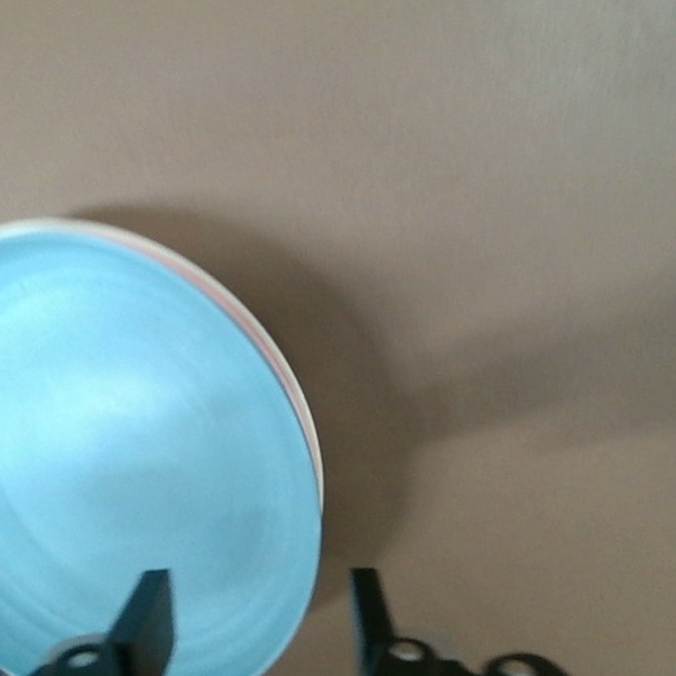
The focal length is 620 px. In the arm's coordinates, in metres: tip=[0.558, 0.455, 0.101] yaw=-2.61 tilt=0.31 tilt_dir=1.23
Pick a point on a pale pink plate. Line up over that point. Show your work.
Pale pink plate: at (279, 363)
Spot straight below the gripper: (306, 495)
Gap right in the picture ≈ -0.009 m
Gap up in the picture ≈ 0.047 m
Picture right, in the arm's axes = (cos(yaw), sin(yaw)) = (cos(-2.61), sin(-2.61)) = (-0.862, -0.507)
Picture up, in the arm's axes = (-sin(yaw), cos(yaw)) = (0.507, -0.862)
Move = gap right × picture right + gap up × picture up = -0.009 × (-0.862, -0.507) + 0.047 × (0.507, -0.862) = (0.032, -0.036) m
Target = tip + move = (0.558, 0.455) + (0.032, -0.036) = (0.590, 0.419) m
Distance to move = √(0.032² + (-0.036)²) = 0.048 m
Lined up before the move (within 0.02 m)? 0.048 ≥ 0.02, so no
